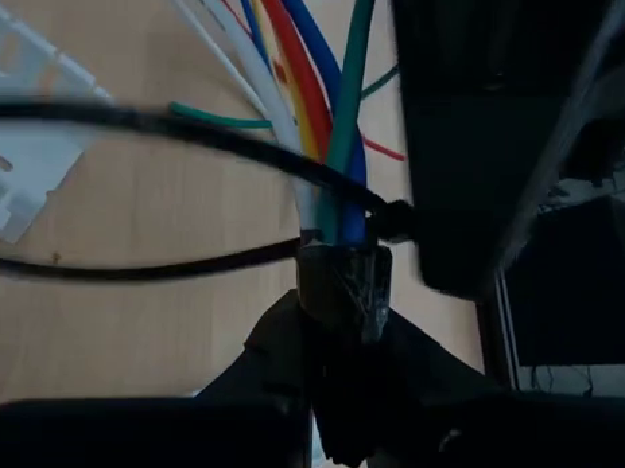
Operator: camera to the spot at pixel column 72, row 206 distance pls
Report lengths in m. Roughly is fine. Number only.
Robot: 0.19
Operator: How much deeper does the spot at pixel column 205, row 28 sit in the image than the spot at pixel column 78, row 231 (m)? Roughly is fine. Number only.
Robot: 0.06
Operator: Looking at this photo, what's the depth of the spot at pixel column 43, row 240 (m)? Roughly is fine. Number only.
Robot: 0.18
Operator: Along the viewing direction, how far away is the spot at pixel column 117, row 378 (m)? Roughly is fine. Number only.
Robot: 0.19
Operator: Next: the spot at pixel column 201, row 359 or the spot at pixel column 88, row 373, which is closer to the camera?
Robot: spot at pixel column 88, row 373
